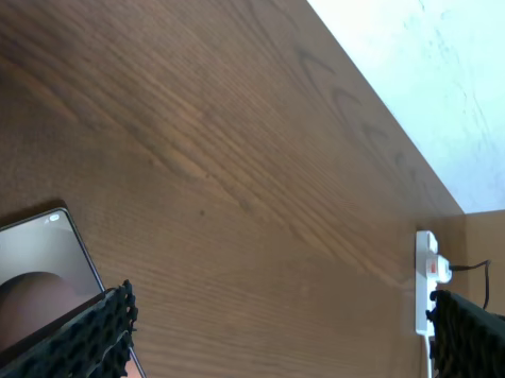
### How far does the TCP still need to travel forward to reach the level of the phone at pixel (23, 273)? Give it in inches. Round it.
3

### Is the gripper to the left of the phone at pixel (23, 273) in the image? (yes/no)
no

